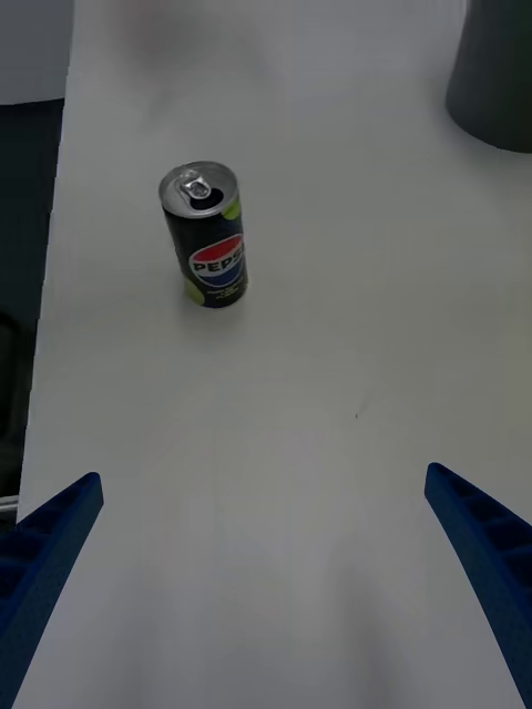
**Quick check: width of the can? Give it in mm. Number only.**
47

**From the camera's point of view, is the gray bin or the can farther away?**
gray bin

**What's the straight distance from the can at x=208, y=236 over to the gray bin at x=493, y=78? Give it in mm. Number only.**
339

**What's the real length of the can, longest dimension? Give it in mm. Number only.**
109

